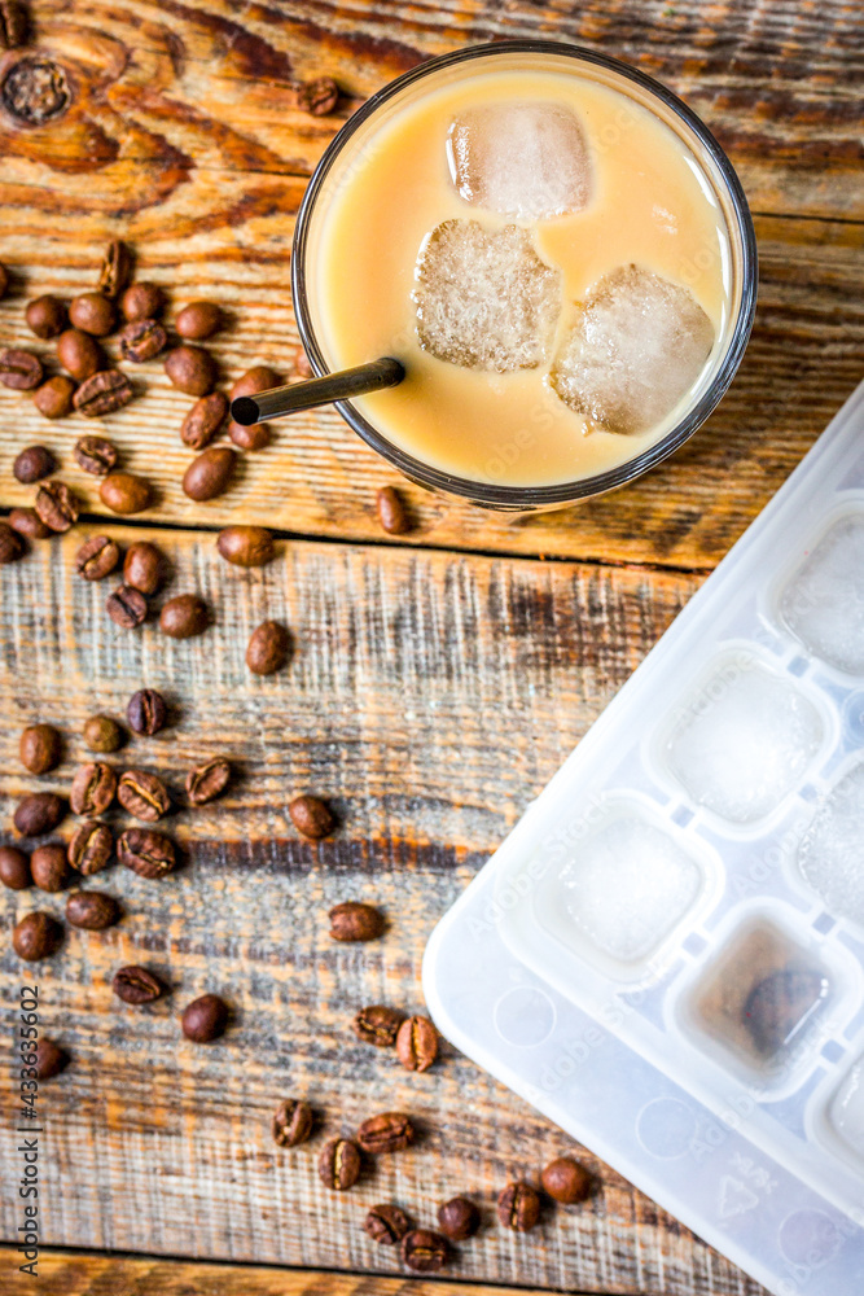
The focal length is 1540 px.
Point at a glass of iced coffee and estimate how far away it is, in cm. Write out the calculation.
Position in the image: (526, 274)
Edge pixels: (417, 68), (635, 476)
Apparent size = √((635 − 417)² + (476 − 68)²) = 463 px
True size ≈ 8.1 cm
Distance from the camera = focal length × true size / apparent size = 1540 × 8.1 / 463 = 26.9 cm
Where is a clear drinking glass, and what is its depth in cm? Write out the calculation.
Position in the image: (610, 79)
Edge pixels: (365, 106), (711, 410)
Apparent size = √((711 − 365)² + (410 − 106)²) = 461 px
True size ≈ 8.1 cm
Distance from the camera = focal length × true size / apparent size = 1540 × 8.1 / 461 = 27.1 cm
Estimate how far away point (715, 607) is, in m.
0.299
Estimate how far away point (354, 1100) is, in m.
0.315
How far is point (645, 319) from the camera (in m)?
0.269
